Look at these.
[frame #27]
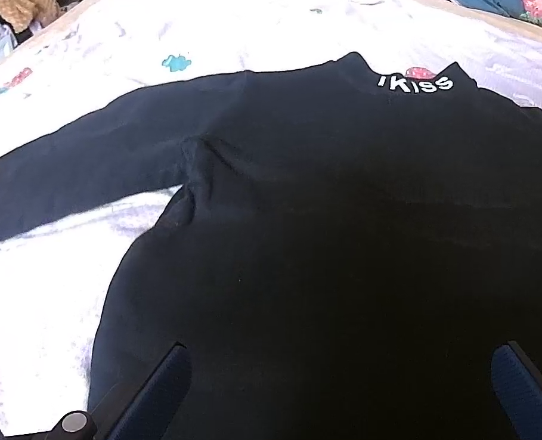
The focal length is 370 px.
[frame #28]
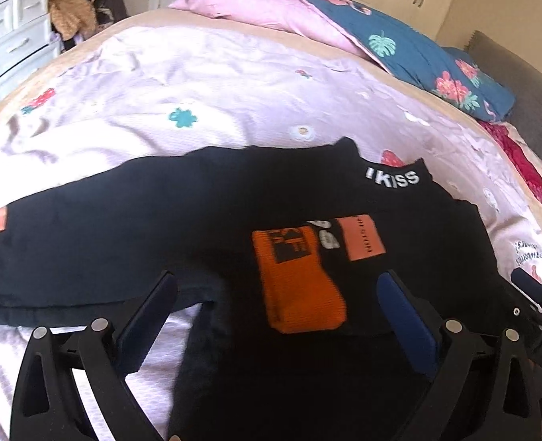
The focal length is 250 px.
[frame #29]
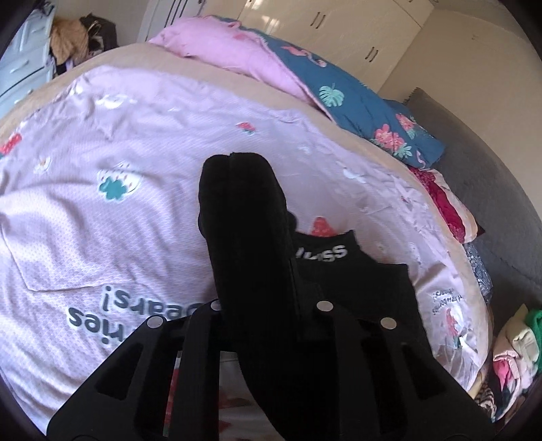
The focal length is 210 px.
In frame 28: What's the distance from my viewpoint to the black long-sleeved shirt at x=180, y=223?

I'd say 7.2 inches.

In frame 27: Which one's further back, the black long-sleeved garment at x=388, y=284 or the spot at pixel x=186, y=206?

The spot at pixel x=186, y=206 is further.

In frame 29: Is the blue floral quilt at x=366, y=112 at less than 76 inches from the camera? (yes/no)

Yes.

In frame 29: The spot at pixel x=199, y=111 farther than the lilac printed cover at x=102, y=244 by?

I'd say 8.3 inches.

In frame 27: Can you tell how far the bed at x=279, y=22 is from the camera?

The depth is 20.3 inches.

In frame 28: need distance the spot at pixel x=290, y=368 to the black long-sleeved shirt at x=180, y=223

I get 5.2 inches.

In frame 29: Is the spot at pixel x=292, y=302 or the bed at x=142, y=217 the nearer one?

That's the spot at pixel x=292, y=302.

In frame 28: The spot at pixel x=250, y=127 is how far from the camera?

I'd estimate 11.5 inches.

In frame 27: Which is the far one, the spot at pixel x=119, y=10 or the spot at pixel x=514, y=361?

My answer is the spot at pixel x=119, y=10.

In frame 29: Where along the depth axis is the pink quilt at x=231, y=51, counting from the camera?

It's roughly 28.2 inches from the lens.

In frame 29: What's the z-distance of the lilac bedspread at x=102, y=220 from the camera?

Estimated at 6.7 inches.

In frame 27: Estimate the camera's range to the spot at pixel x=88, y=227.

I'd say 9.2 inches.

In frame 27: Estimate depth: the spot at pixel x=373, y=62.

I'd say 16.9 inches.

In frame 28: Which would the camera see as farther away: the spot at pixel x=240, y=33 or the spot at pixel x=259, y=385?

My answer is the spot at pixel x=240, y=33.

